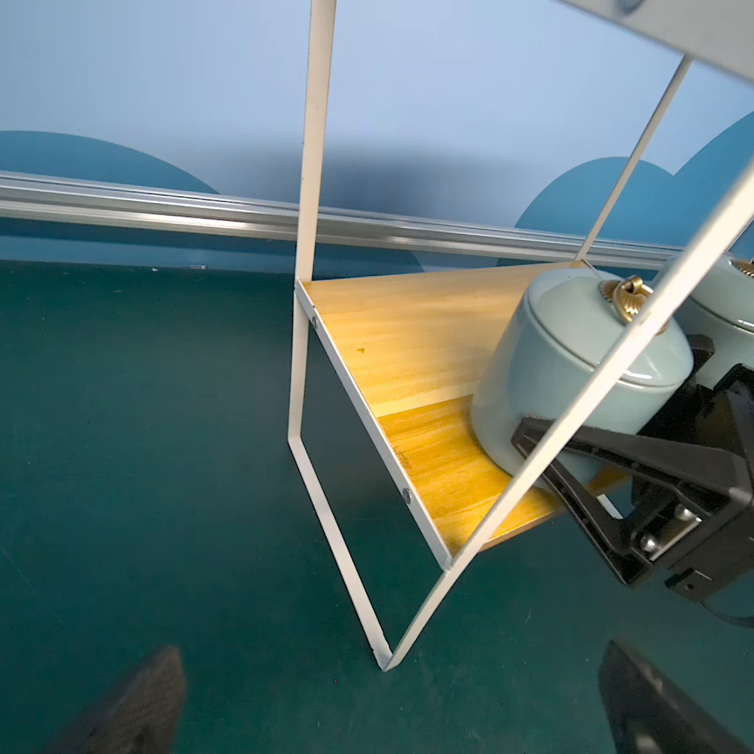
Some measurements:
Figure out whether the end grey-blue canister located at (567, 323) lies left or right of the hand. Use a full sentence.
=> To center on the end grey-blue canister located at (567, 323), the arm must translate right.
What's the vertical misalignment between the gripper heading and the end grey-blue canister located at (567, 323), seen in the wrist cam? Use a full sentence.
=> The gripper-frame vertical offset from the gripper line to the end grey-blue canister located at (567, 323) comes out to 40 millimetres up.
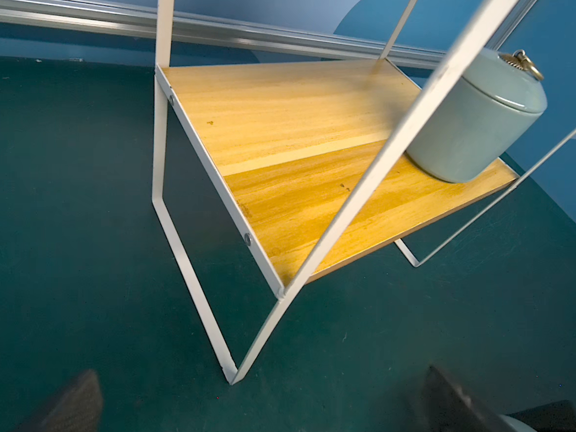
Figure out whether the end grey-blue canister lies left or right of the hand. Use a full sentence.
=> To center on the end grey-blue canister, the arm must translate right.
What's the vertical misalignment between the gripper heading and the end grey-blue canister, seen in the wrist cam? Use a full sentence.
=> The gripper-frame vertical offset from the gripper line to the end grey-blue canister comes out to 35 millimetres up.
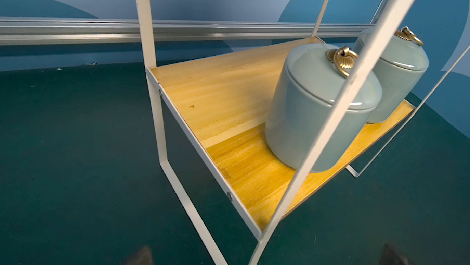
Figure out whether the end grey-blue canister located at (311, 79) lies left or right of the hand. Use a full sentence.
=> To center on the end grey-blue canister located at (311, 79), the arm must translate right.
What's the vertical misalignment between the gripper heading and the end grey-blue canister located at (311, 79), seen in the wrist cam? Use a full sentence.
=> The gripper-frame vertical offset from the gripper line to the end grey-blue canister located at (311, 79) comes out to 39 millimetres up.
